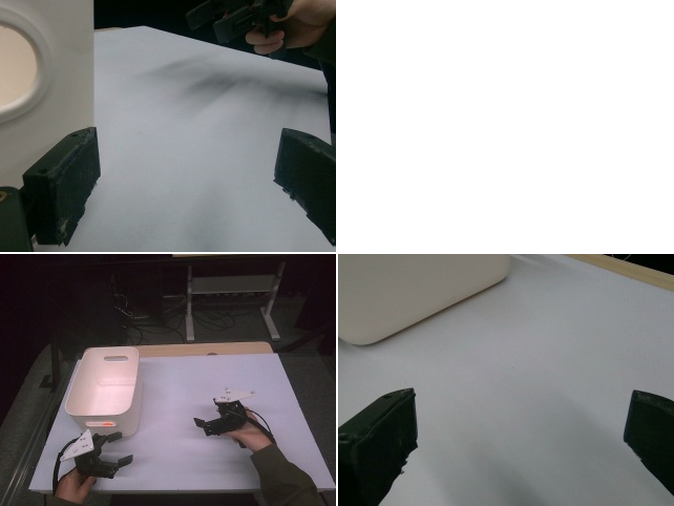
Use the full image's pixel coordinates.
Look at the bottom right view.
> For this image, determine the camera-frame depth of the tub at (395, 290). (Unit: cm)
I'd say 22.6 centimetres.
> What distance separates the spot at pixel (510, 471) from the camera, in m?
0.160 metres or so.
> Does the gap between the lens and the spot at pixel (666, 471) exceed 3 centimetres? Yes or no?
yes
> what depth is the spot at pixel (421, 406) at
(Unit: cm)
Close to 19.9 centimetres.
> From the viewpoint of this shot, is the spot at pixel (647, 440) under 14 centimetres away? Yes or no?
yes
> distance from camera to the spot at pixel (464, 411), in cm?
I'd estimate 19.2 centimetres.
